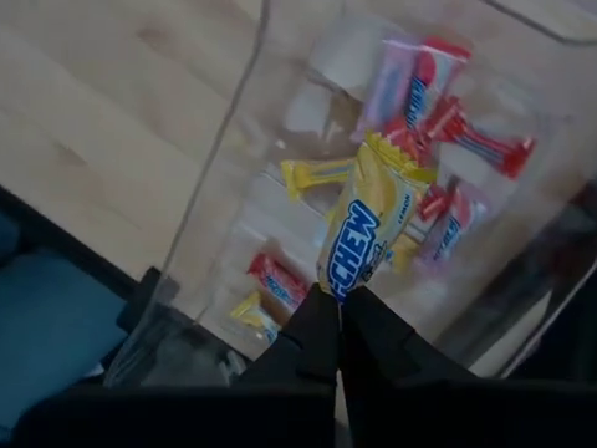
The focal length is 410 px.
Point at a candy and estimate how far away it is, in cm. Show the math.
Position in the image: (280, 281)
Endpoints: (268, 292), (287, 269)
Apparent span = √((287 - 268)² + (292 - 269)²) = 30 px
Actual span ≈ 2.1 cm
Distance = focal length × actual span / apparent span = 410 × 2.1 / 30 = 28.7 cm
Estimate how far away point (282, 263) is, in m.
0.278
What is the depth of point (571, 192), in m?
0.236
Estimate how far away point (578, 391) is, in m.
0.035
